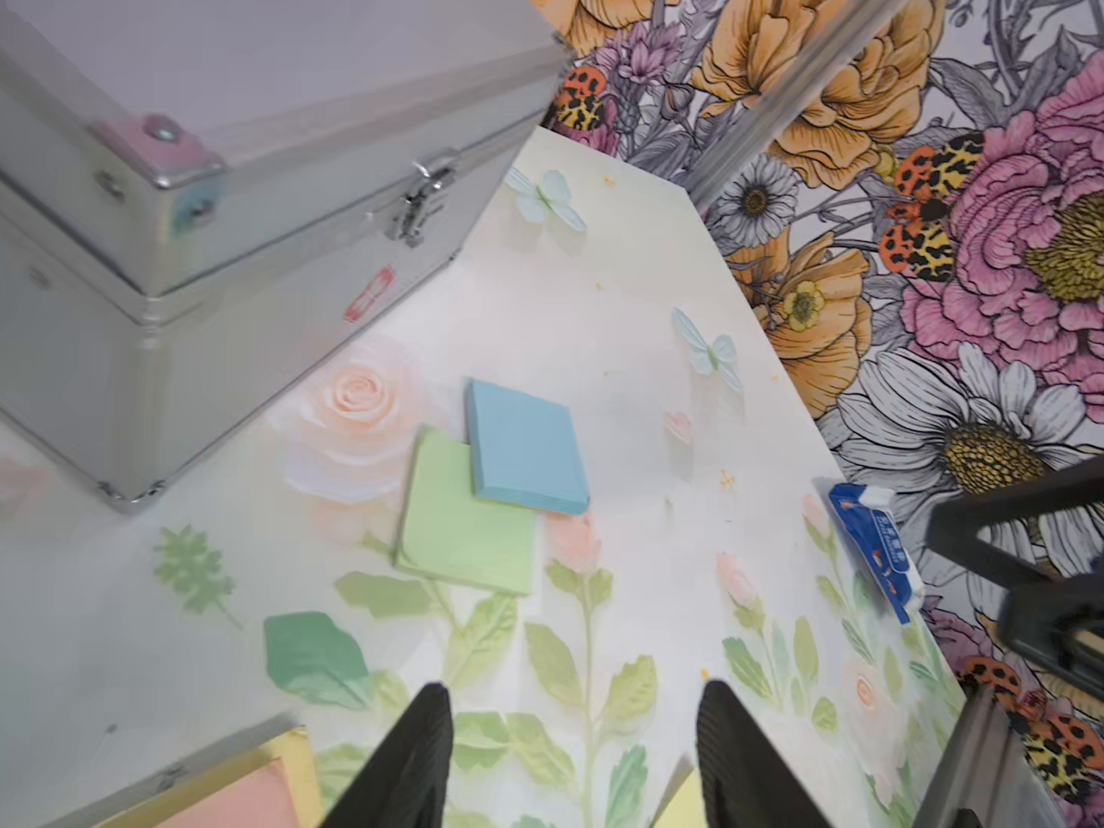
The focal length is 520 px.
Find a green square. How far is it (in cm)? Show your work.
Pixel: (465, 535)
Endpoints: (406, 498), (536, 523)
Span in the image = sqrt((536 - 406)^2 + (523 - 498)^2) = 132 px
True span ≈ 7.9 cm
Distance from the camera = focal length * true span / span in the image = 520 * 7.9 / 132 = 31.1 cm
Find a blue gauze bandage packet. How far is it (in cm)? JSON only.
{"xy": [860, 503], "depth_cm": 57.6}
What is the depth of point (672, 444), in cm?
45.7
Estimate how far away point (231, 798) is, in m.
0.168
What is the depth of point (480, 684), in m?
0.257
